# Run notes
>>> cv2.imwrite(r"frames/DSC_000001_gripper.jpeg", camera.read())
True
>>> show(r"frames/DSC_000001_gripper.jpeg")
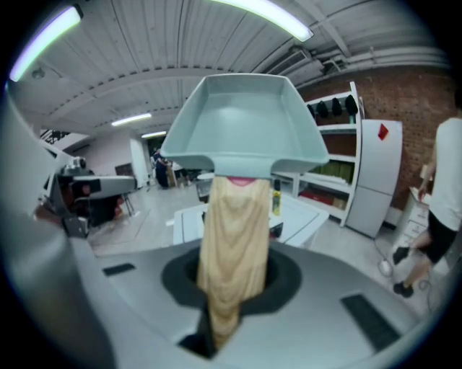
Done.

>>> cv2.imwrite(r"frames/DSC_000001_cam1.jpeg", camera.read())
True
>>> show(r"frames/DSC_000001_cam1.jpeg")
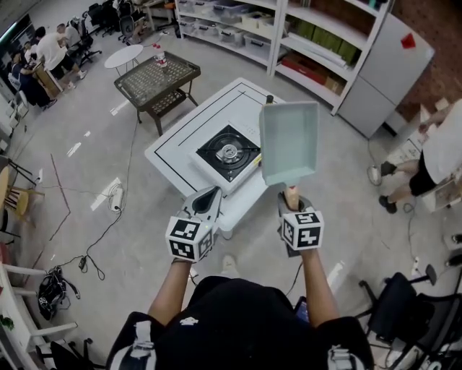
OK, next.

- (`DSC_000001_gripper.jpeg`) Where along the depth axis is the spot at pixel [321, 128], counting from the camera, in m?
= 1.25
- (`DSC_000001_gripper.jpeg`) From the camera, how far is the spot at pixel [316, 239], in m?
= 1.17
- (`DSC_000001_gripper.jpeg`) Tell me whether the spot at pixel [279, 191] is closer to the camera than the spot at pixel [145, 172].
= yep
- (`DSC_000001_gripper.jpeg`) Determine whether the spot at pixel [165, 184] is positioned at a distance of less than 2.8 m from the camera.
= nope
